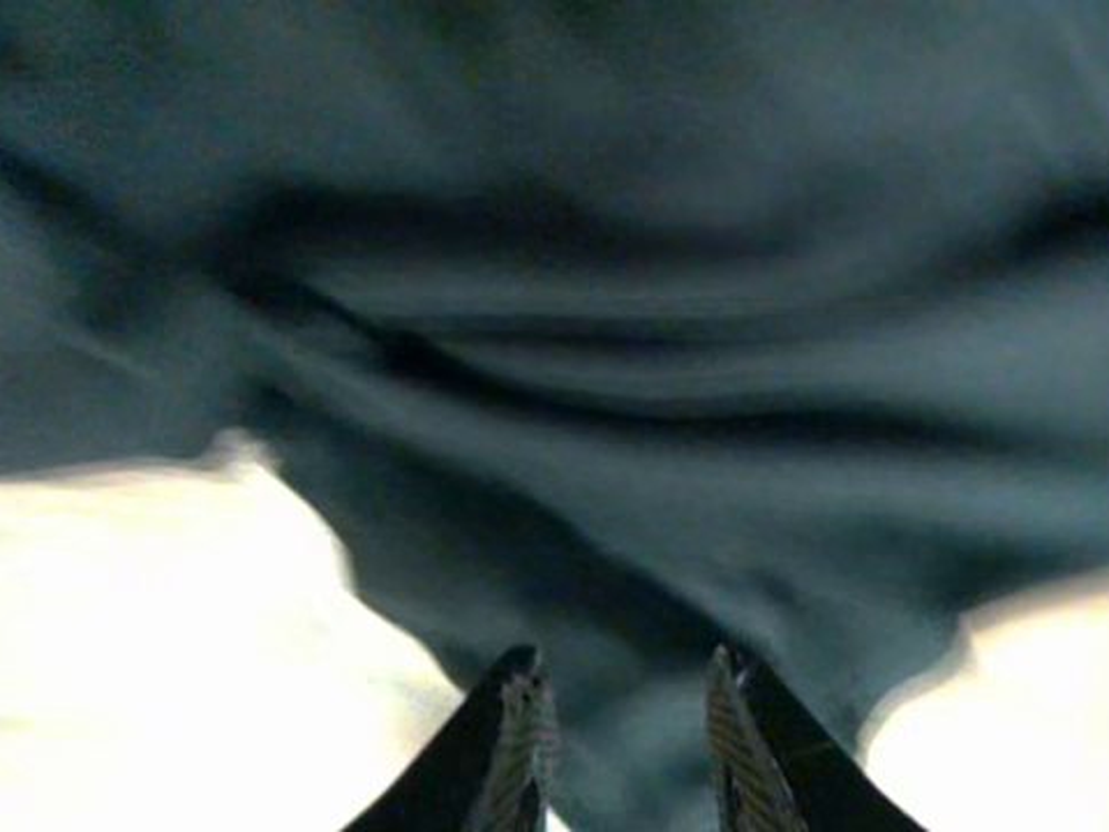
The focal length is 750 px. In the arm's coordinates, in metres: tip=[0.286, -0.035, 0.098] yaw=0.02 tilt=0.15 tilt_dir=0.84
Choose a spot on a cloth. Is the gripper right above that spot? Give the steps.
Cloth: at (756, 322)
Where the gripper would land: (586, 401)
Gap right in the picture ≈ 0.044 m
Gap up in the picture ≈ 0.021 m
Picture right, in the arm's axes = (cos(yaw), sin(yaw)) = (cos(0.02), sin(0.02)) = (1.000, 0.020)
Picture up, in the arm's axes = (-sin(yaw), cos(yaw)) = (-0.020, 1.000)
Move = gap right × picture right + gap up × picture up = 0.044 × (1.000, 0.020) + 0.021 × (-0.020, 1.000) = (0.044, 0.022) m
Goal = tip + move = (0.286, -0.035) + (0.044, 0.022) = (0.330, -0.013) m
Length of the move = √(0.044² + 0.022²) = 0.049 m
Lined up (within 0.02 m)? 0.049 ≥ 0.02, so no
